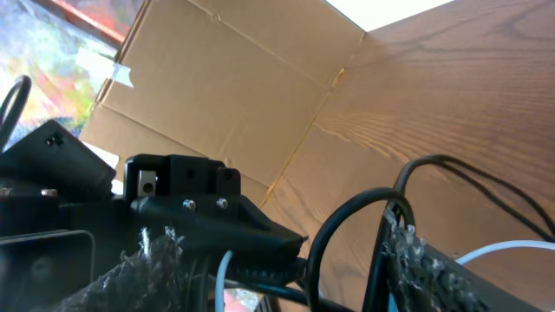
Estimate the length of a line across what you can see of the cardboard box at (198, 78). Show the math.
Real span ≈ 60.1 cm
Edges: (125, 40), (304, 133)
Span in the image = √((304 - 125)² + (133 - 40)²) = 202 px
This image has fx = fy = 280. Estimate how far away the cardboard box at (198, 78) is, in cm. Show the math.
Distance from the camera = focal length × real span / span in the image = 280 × 60.1 / 202 = 83.3 cm
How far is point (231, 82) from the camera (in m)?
0.86
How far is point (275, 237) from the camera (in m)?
0.11
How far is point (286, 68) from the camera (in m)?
0.88
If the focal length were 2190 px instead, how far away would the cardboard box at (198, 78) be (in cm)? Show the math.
Distance from the camera = focal length × real span / span in the image = 2190 × 60.1 / 202 = 651.6 cm
